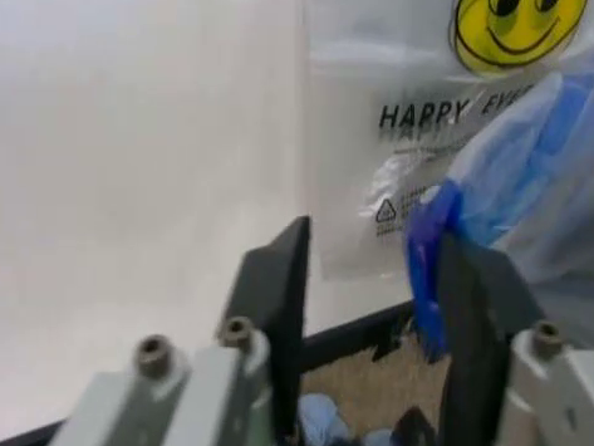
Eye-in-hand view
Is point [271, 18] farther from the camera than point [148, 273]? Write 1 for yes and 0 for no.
0
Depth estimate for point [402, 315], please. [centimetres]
56 cm.
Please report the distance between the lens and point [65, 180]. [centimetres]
I'd say 33 cm.
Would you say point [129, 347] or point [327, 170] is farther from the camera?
Point [129, 347] is more distant.
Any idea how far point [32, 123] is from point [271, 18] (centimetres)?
Approximately 18 cm.
